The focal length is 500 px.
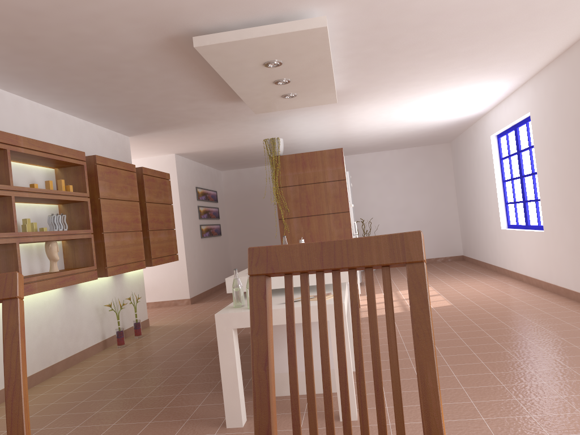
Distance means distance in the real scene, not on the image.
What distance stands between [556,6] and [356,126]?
3995mm

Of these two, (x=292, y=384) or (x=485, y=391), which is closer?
(x=292, y=384)

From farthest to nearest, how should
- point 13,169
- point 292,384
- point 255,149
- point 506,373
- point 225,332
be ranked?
point 255,149, point 13,169, point 506,373, point 225,332, point 292,384

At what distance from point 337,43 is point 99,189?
266 centimetres

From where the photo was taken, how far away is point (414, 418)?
269cm

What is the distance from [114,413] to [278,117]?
13.7 feet

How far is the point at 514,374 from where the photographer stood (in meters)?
3.21

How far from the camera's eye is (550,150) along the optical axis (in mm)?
5491

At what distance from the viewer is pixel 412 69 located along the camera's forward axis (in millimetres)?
4945

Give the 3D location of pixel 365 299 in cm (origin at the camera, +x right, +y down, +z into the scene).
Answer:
(102, 112, 685)

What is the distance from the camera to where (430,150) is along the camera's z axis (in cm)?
1071

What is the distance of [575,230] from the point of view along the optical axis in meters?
5.11

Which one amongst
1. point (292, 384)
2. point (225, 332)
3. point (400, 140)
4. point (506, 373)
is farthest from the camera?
point (400, 140)

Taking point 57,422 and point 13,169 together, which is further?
point 13,169

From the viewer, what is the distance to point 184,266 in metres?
8.26

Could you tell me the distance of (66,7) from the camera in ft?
9.57

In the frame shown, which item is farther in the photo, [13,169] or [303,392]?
[13,169]

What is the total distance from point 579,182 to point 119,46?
171 inches

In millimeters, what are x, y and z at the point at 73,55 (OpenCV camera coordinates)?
(-1569, -1174, 3648)

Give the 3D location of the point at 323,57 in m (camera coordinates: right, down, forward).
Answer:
(0.26, -1.23, 3.86)

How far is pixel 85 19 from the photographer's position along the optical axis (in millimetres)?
3092

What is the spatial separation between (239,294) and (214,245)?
7163mm

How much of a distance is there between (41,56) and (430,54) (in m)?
3.19
